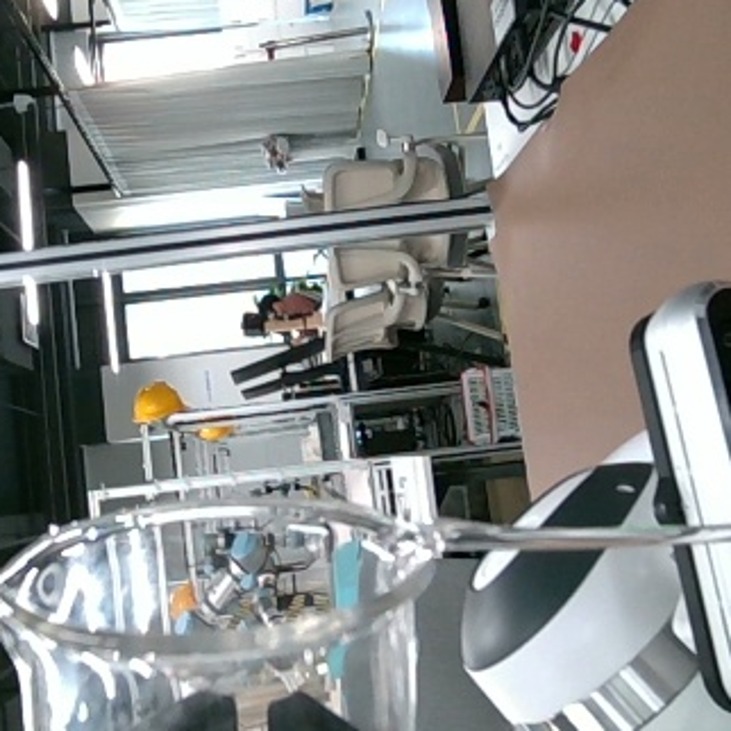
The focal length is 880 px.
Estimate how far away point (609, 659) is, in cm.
23.6
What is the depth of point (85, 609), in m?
0.12
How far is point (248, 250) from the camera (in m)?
1.18
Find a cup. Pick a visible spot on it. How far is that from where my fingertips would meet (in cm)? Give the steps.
Where the fingertips would meet: at (260, 693), depth ≈ 16.4 cm
Cup: at (214, 652), depth ≈ 9.3 cm
Ahead = object depth - fingertip depth = 9.3 - 16.4 = -7.1 cm
Right of the fingertips ≈ 0.0 cm
Down from the fingertips ≈ -3.0 cm
Total distance = sqrt(ahead^2 + right^2 + down^2) = sqrt((-7.1)^2 + 0.0^2 + (-3.0)^2) = 7.7 cm
